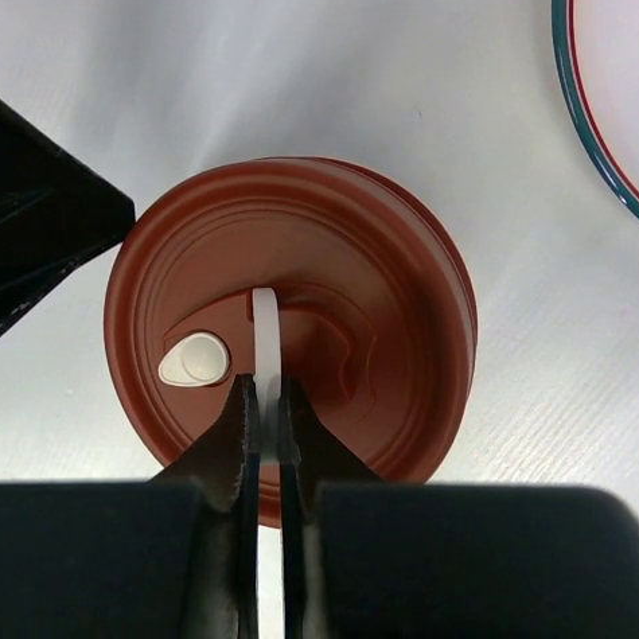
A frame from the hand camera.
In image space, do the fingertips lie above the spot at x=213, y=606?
yes
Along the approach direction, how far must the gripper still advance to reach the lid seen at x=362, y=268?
1.9 centimeters
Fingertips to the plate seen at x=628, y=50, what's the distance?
16.2 centimeters
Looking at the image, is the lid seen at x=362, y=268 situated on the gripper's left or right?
right
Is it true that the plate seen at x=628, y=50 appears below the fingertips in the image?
no
